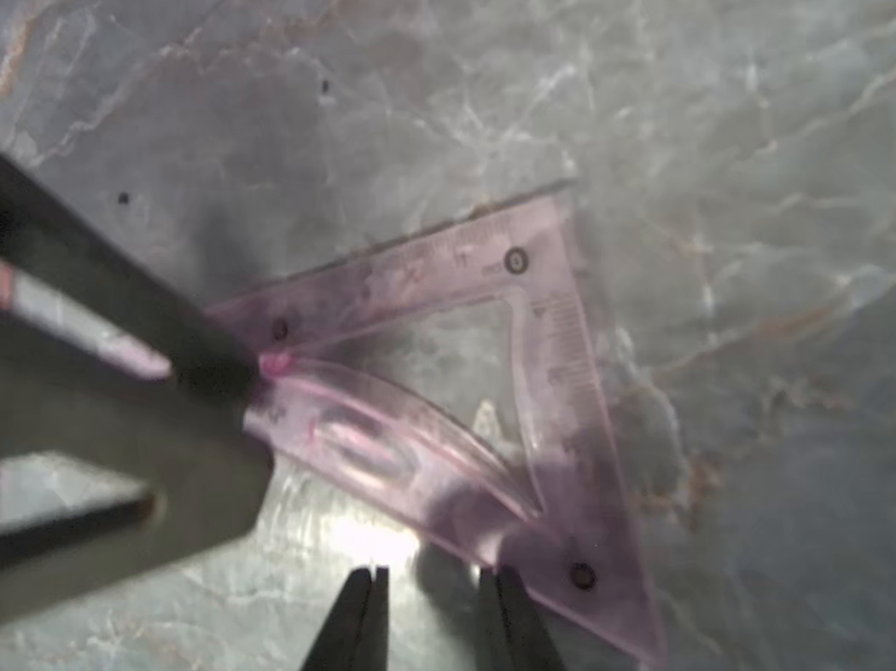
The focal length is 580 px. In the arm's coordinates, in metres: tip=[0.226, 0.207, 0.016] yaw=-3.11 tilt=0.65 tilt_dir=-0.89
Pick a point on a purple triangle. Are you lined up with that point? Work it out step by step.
Purple triangle: pixel (403, 456)
Going straight down, the gripper lands at: (447, 586)
Offset right in the image ≈ -0.009 m
Offset up in the image ≈ 0.021 m
Image right, in the arm's axes = (cos(yaw), sin(yaw)) = (cos(-3.11), sin(-3.11)) = (-1.000, -0.032)
Image up, in the arm's axes = (-sin(yaw), cos(yaw)) = (0.032, -1.000)
Move = offset right · image right + offset up · image up = -0.009 · (-1.000, -0.032) + 0.021 · (0.032, -1.000) = (0.010, -0.021) m
Target = tip + move = (0.226, 0.207) + (0.010, -0.021) = (0.236, 0.186) m
Length of the move = √(0.010² + (-0.021)²) = 0.023 m
Lined up (within 0.02 m)? 0.023 ≥ 0.02, so no
